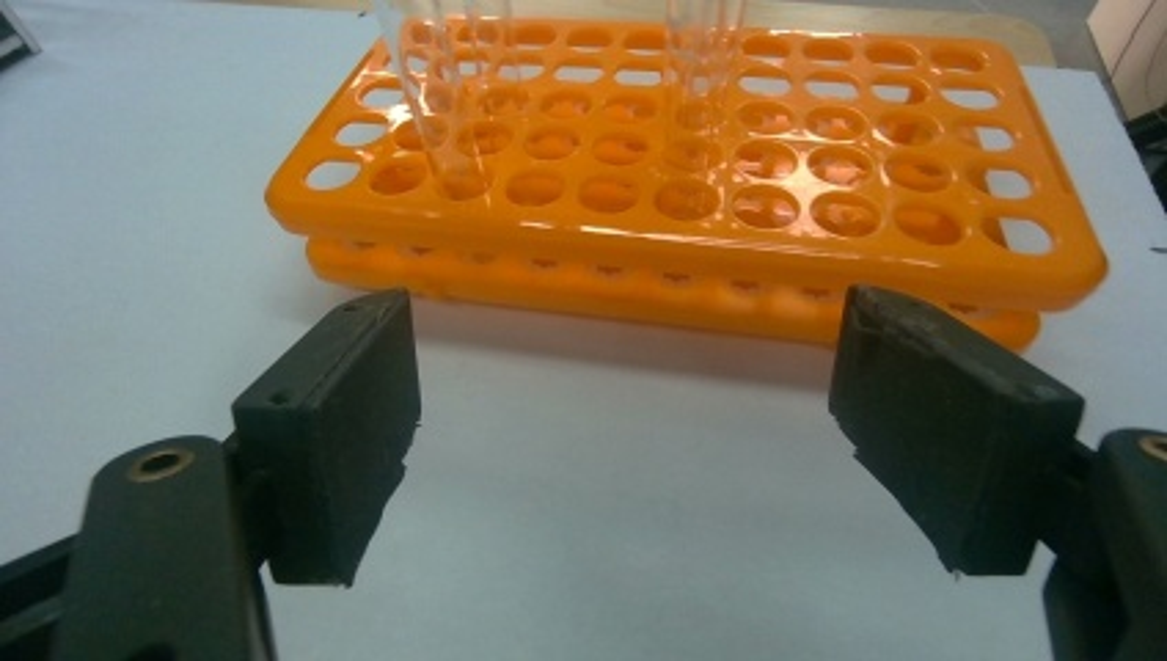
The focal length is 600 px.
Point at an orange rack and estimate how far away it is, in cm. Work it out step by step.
Pixel: (876, 177)
Endpoints: (286, 158), (1078, 199)
Apparent span = √((1078 − 286)² + (199 − 158)²) = 793 px
Physical span ≈ 24.1 cm
Depth = focal length × physical span / apparent span = 600 × 24.1 / 793 = 18.2 cm
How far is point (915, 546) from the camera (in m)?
0.16
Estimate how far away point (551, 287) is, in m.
0.19
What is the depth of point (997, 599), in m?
0.15
